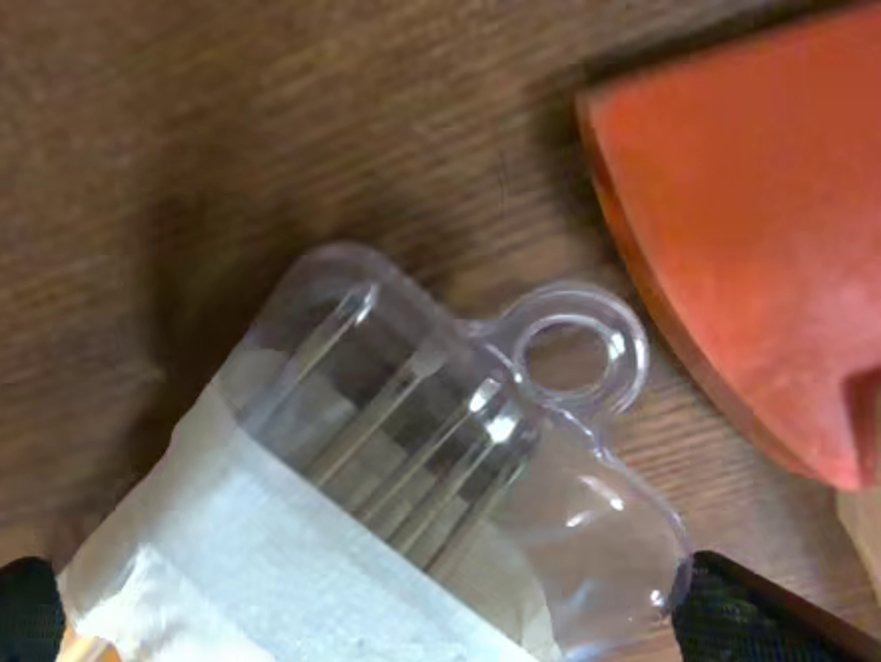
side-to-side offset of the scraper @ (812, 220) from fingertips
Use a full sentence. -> The arm's lateral step to align the jaws with the scraper @ (812, 220) is 6.3 cm to the right.
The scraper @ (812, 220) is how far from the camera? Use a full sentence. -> In camera coordinates, the scraper @ (812, 220) has a depth of 9.1 cm.
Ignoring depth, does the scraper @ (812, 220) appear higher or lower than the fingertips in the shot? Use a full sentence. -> The scraper @ (812, 220) is higher in the shot.
